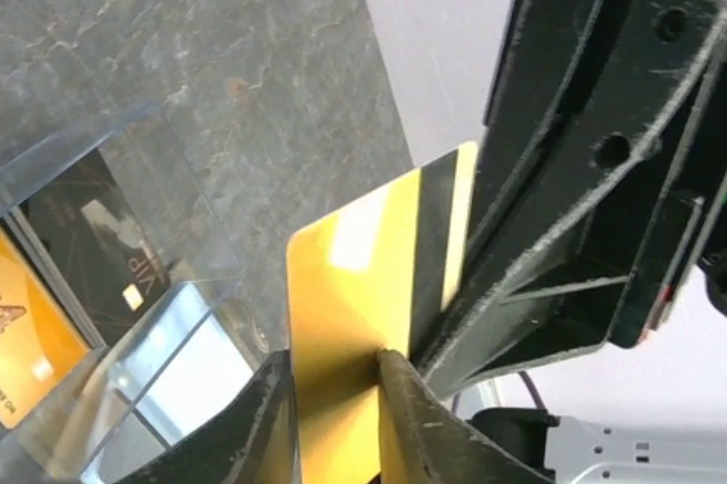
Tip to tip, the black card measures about 8cm.
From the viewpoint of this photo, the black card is 30cm away.
